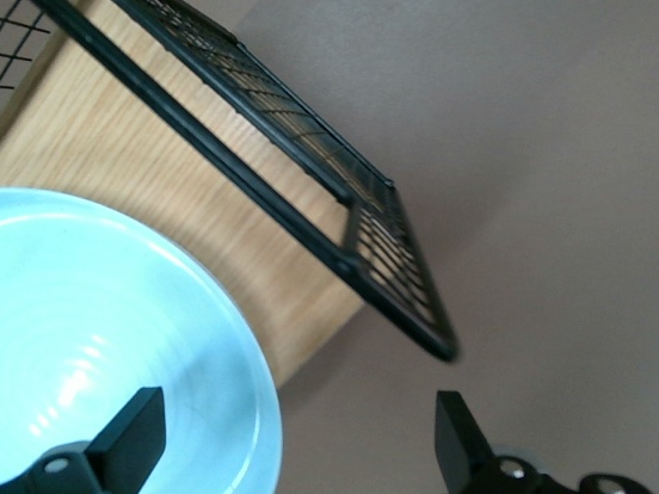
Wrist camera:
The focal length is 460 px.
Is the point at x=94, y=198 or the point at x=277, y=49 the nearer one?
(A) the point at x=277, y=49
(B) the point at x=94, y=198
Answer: (B) the point at x=94, y=198
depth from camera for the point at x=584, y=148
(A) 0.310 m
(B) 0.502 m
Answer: (A) 0.310 m
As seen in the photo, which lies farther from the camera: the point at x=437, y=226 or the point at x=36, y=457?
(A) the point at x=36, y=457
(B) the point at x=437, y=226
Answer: (B) the point at x=437, y=226
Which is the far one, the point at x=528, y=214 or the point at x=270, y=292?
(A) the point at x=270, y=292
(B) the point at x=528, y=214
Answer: (B) the point at x=528, y=214
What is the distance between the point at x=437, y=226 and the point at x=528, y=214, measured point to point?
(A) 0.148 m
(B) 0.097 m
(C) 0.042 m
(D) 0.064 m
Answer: (D) 0.064 m
